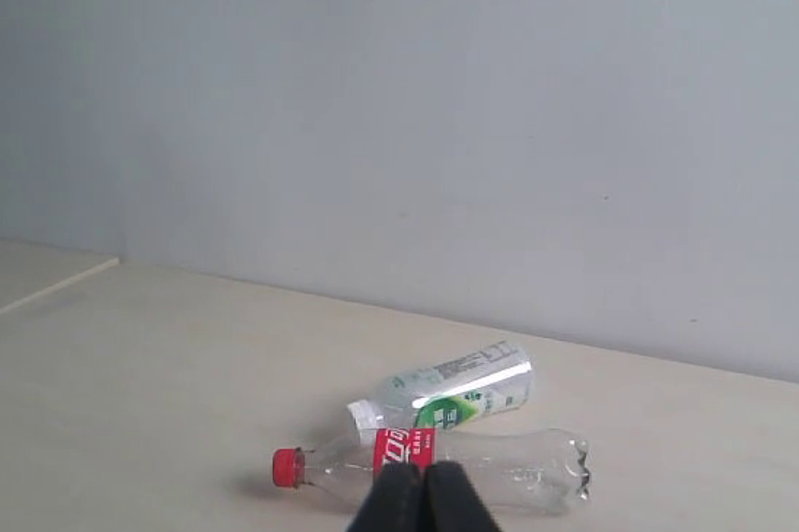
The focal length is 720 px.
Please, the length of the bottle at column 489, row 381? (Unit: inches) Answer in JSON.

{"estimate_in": 6.7}

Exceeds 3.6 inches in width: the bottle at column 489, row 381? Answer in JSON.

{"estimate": false}

